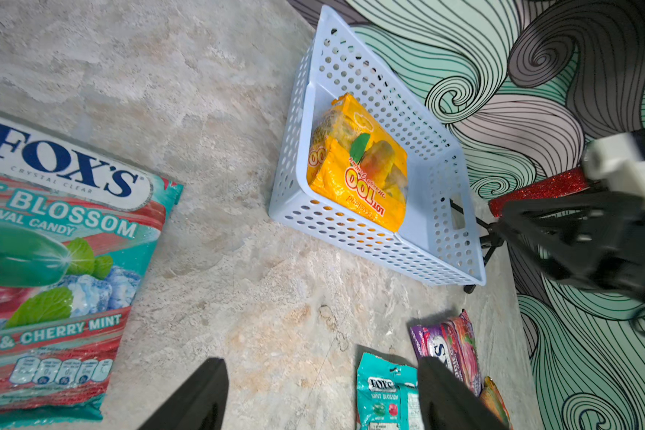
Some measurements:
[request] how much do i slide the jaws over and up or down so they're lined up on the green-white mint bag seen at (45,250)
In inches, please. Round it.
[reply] Left: 6 in / up: 0 in
